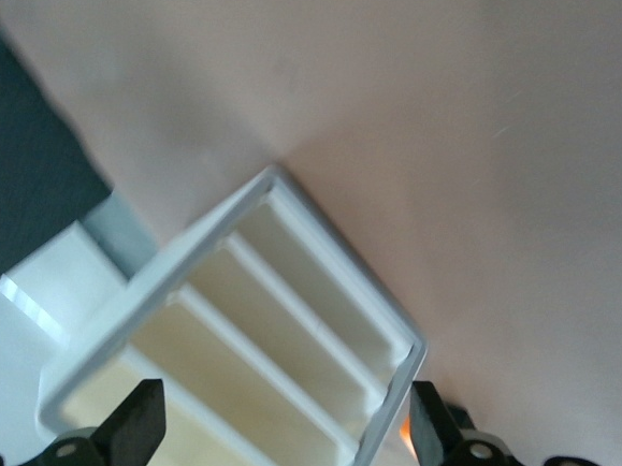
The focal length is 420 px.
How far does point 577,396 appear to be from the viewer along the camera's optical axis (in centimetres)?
40.0

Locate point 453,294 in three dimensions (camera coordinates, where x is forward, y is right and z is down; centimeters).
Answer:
(40.9, 14.1, 6.1)

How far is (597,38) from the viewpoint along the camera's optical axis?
212 mm

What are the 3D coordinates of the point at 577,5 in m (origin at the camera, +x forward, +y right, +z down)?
(0.209, 0.133, -0.113)

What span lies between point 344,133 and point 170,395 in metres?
0.259

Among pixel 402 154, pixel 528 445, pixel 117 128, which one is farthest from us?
pixel 117 128

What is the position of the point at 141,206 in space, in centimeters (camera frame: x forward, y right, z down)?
(74.2, -30.1, -4.6)

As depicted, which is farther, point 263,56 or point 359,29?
point 263,56

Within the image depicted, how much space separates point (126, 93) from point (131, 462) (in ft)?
1.621

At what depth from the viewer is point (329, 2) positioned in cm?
28.4

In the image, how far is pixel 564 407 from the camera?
42.4 centimetres

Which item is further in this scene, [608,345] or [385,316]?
[385,316]

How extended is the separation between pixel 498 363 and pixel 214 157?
0.395m

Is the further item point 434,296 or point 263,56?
point 434,296

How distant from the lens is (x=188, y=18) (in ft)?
1.217

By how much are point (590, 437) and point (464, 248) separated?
27.3 cm

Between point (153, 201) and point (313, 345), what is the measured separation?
0.404 m

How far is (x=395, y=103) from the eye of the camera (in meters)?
0.306

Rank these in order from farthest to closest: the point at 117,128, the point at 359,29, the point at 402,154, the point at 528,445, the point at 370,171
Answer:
the point at 117,128
the point at 528,445
the point at 370,171
the point at 402,154
the point at 359,29

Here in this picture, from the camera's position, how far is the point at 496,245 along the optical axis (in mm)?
337

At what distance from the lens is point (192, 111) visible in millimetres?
459

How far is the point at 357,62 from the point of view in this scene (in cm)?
30.2

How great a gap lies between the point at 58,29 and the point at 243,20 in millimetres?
312
